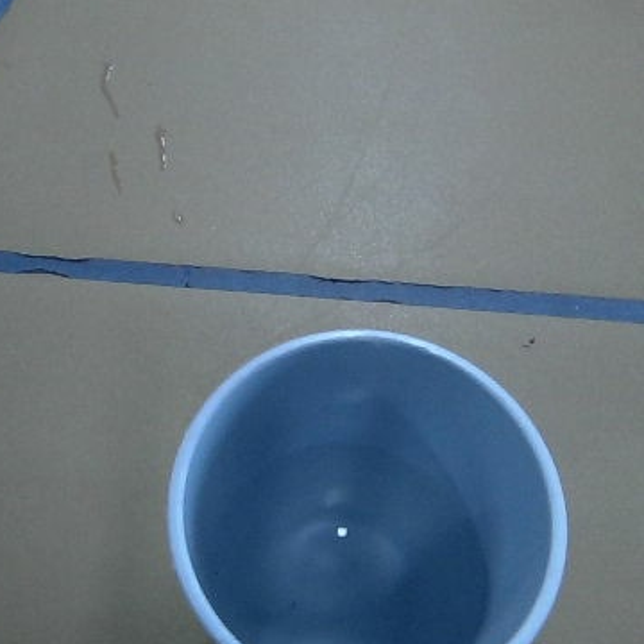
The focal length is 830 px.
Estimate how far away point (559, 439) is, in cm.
28.5
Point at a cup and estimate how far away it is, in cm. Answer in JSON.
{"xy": [369, 525], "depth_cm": 25.0}
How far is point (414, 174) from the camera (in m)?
0.342
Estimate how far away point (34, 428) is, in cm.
28.8
